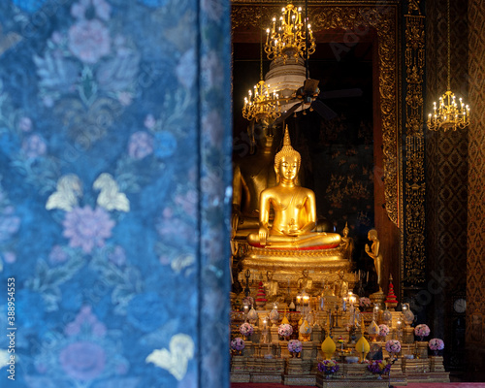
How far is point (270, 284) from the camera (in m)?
6.488
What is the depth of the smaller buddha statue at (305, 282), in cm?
688.5
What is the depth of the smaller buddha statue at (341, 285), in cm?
647.7
